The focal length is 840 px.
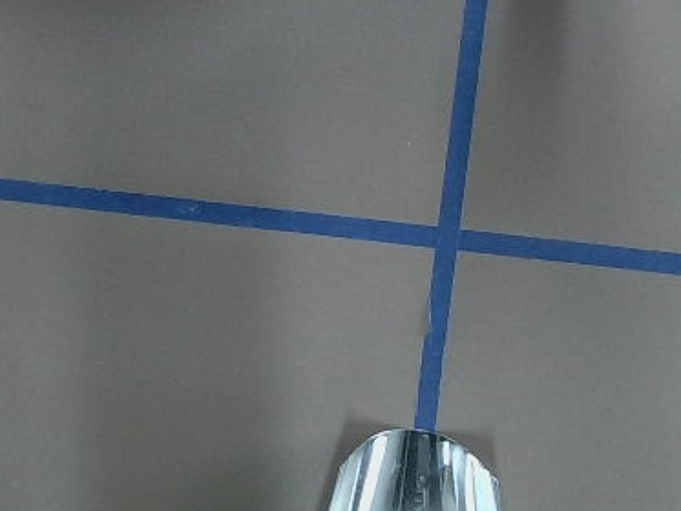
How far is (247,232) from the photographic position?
1.272ft

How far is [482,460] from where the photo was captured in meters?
0.385

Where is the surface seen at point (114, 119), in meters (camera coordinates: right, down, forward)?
(-0.104, -0.062, 0.389)

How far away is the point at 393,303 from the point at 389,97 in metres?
0.094

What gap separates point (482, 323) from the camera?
1.261 ft

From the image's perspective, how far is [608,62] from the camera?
0.382m

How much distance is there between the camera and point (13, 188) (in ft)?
1.282

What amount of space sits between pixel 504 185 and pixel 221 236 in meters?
0.131

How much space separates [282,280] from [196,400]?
68mm

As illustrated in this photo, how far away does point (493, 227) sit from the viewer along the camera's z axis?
1.260 feet

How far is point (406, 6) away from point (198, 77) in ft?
0.328

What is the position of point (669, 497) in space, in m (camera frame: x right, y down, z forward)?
(0.150, 0.111, 0.382)

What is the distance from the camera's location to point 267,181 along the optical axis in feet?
1.270

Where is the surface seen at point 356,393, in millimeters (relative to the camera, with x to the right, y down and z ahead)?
(8, 63, 386)

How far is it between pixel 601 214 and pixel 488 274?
0.058 meters

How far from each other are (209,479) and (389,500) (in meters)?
0.085

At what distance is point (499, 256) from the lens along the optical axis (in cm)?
38.4

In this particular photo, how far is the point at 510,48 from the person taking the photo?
0.383 m
